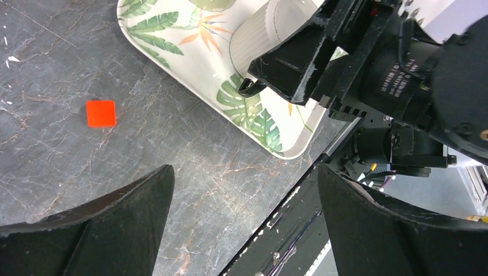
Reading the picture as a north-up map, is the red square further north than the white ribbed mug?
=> No.
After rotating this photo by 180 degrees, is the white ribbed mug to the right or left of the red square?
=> Left.
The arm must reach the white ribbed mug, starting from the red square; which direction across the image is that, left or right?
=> Right.
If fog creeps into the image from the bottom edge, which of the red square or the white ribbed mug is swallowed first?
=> The red square.
